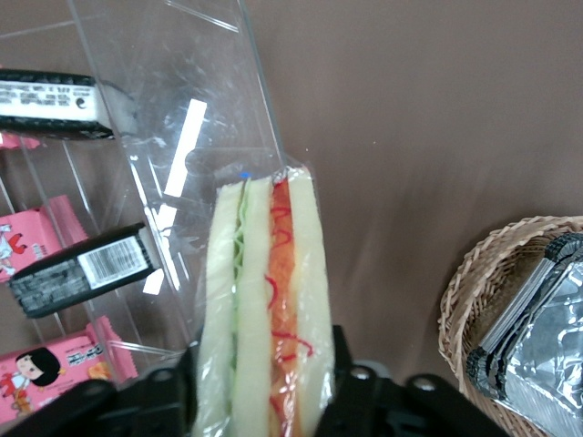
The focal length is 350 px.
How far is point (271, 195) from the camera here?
15.3cm

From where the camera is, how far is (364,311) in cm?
35.6

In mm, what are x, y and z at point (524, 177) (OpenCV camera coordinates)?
(228, -42, 346)

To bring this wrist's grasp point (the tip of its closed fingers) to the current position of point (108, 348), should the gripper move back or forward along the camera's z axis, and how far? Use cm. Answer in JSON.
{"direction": "forward", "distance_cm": 12.5}

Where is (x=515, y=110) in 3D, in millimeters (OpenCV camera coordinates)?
(212, -105, 335)

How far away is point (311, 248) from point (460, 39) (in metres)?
0.295

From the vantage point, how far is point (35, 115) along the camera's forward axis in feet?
0.567

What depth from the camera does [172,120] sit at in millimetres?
312

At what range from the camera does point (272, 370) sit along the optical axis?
10.9cm

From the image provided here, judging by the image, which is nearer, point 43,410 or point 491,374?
point 43,410

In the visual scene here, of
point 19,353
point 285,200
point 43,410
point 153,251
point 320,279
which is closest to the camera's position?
point 43,410

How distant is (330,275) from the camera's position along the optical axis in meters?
0.347

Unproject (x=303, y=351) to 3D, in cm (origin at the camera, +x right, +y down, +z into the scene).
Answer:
(0.3, 4.3, 11.2)

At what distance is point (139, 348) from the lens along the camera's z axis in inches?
13.31

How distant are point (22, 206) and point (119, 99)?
195mm

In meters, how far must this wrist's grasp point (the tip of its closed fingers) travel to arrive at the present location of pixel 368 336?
0.233

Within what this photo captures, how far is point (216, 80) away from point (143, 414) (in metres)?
0.285

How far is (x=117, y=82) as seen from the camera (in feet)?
0.995

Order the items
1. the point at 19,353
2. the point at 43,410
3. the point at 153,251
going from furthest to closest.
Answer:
1. the point at 19,353
2. the point at 153,251
3. the point at 43,410

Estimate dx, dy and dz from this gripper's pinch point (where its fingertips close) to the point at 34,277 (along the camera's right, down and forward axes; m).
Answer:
(-0.129, -0.022, 0.030)

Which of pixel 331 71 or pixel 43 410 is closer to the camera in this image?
pixel 43 410

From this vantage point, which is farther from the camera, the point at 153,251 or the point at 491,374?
the point at 491,374

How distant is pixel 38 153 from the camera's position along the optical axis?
12.08 inches

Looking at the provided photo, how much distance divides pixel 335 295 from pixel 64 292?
0.771ft

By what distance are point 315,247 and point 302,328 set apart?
0.106ft

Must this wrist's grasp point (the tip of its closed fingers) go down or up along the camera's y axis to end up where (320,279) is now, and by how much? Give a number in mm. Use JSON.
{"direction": "up", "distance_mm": 31}

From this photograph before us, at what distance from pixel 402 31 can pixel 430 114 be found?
0.258ft
